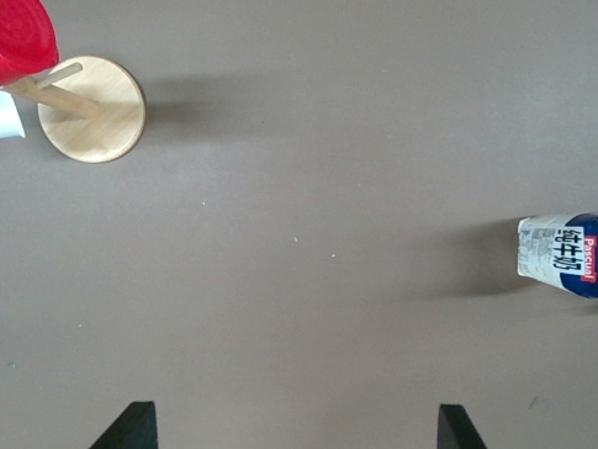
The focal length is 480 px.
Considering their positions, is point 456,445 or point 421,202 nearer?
point 456,445

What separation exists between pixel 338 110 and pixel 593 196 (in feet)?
1.14

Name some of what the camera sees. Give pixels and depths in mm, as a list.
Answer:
- milk (594, 260): 446 mm

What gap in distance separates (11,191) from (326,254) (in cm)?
40.4

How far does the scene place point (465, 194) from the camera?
603mm

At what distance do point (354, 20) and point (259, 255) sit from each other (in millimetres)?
313

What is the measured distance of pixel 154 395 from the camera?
63.9cm

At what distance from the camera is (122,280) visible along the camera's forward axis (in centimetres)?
62.7

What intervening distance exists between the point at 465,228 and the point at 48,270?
540 mm

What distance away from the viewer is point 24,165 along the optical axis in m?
0.62

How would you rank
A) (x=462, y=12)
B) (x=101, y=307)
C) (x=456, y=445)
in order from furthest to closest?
(x=101, y=307)
(x=462, y=12)
(x=456, y=445)

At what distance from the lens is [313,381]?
0.63m

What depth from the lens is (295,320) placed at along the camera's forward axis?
62.4cm

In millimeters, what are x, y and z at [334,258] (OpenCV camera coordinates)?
(47, 44, 615)

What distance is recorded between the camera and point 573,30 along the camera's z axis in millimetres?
582

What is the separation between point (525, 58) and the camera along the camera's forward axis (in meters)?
0.59

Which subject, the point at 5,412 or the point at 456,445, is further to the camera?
the point at 5,412

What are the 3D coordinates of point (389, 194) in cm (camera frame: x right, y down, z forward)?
(11.5, -3.8, 60.6)
